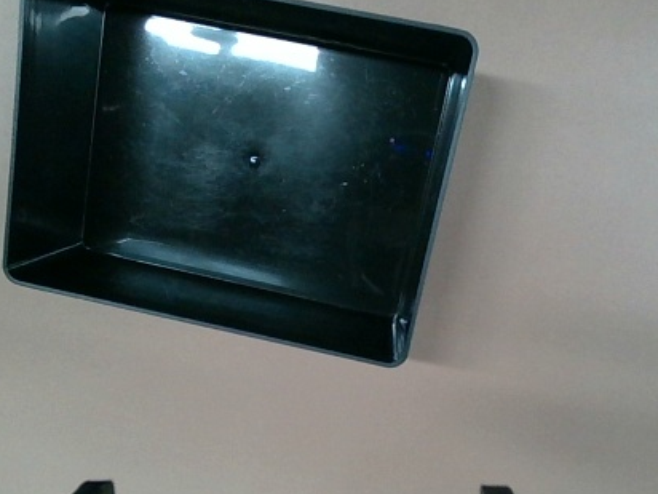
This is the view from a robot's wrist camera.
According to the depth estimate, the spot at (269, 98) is 53.8 cm from the camera.
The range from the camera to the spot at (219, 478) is 60.6 cm.
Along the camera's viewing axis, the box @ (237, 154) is 55.0 cm out.
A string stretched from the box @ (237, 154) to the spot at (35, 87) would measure 16.5 cm.
